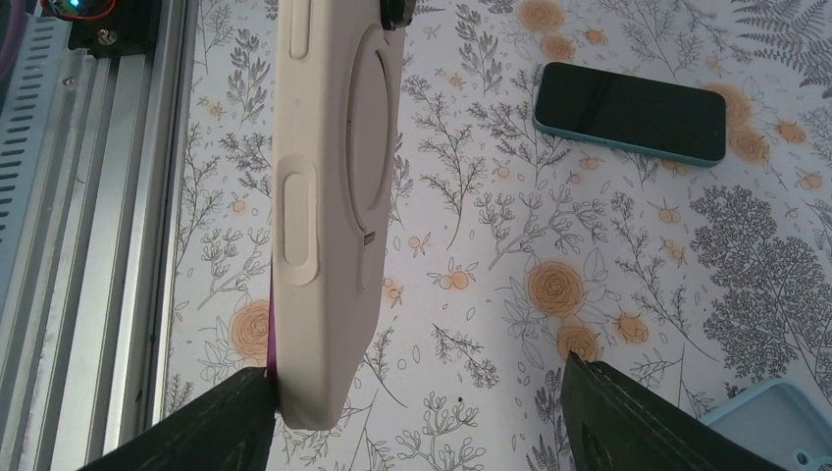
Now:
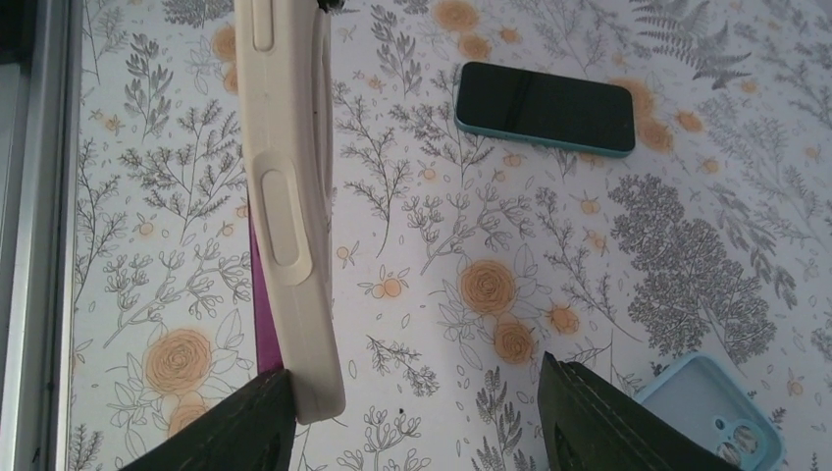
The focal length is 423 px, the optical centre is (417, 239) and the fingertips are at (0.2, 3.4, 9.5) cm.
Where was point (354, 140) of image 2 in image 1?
[432, 135]
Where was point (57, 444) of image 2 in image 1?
[155, 389]
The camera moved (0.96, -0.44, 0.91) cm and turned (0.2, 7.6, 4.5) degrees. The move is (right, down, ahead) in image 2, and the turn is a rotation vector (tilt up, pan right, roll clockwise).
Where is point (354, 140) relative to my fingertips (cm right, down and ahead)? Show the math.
Same point in image 1: (432, 135)
Lens distortion: small
Without the rotation = (432, 135) rotated by (-0.2, -7.6, -4.5) degrees = (368, 137)
Shift in x = 368 − 354 = 14 px
Pixels from centre = 368 − 417 = -49 px
Depth = (focal length × move right − pixels from centre × move ahead) ÷ shift = (423 × 0.96 − (-49) × 0.91) ÷ 14 = (406.08 − (-44.59)) ÷ 14 = 450.67 ÷ 14 = 32.2 cm
Right of the camera = (x − centre x) × depth ÷ focal length = (354 − 417) × 32.2 ÷ 423 = -4.8 cm
Down from the camera = (y − centre y) × depth ÷ focal length = (140 − 239) × 32.2 ÷ 423 = -7.5 cm
From the fingertips = (right, down, depth) − fingertips = (-4.8, -7.5, 32.2) − (0.2, 3.4, 9.5) = (-5.0, -10.9, 22.7) cm
Between the fingers? no
